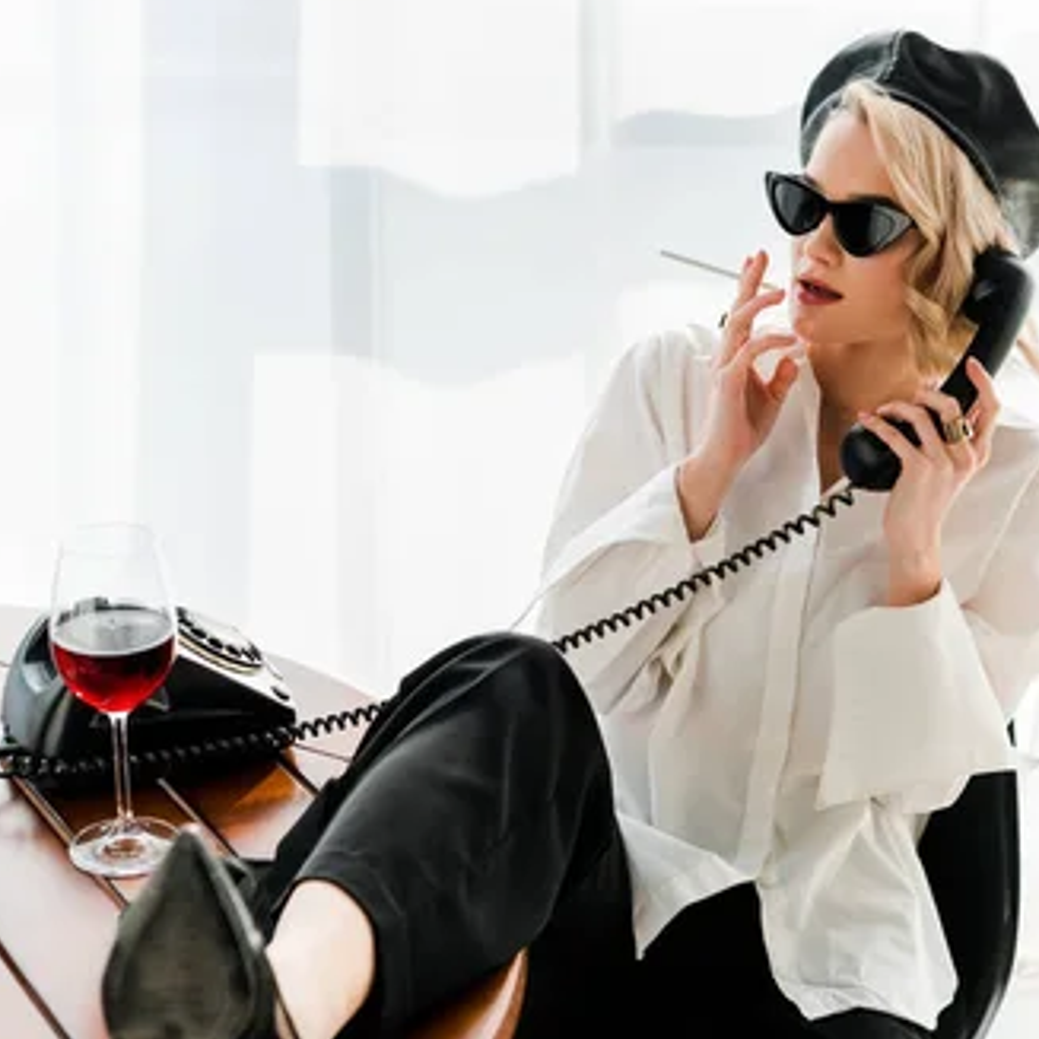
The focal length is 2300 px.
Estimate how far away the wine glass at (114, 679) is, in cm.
140.8
